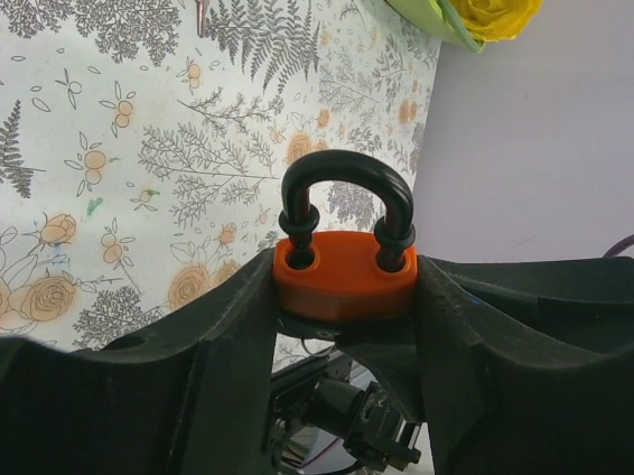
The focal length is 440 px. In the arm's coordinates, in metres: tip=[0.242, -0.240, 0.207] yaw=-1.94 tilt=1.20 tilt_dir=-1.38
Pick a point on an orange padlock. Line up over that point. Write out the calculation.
Orange padlock: pixel (344, 273)
Where the gripper would land: (18, 191)
Gap right in the picture ≈ -0.020 m (measured parallel to the ground, though from here the point appears right of the landing spot)
Gap up in the picture ≈ 0.008 m (measured parallel to the ground, though from here the point appears below the landing spot)
Picture right, in the arm's axes = (cos(yaw), sin(yaw)) = (cos(-1.94), sin(-1.94)) = (-0.361, -0.933)
Picture up, in the arm's axes = (-sin(yaw), cos(yaw)) = (0.933, -0.361)
Move = gap right × picture right + gap up × picture up = -0.020 × (-0.361, -0.933) + 0.008 × (0.933, -0.361) = (0.015, 0.016) m
Target = tip + move = (0.242, -0.240) + (0.015, 0.016) = (0.257, -0.224) m
Length of the move = √(0.015² + 0.016²) = 0.022 m
Lined up before moving (within 0.02 m)? 0.022 ≥ 0.02, so no
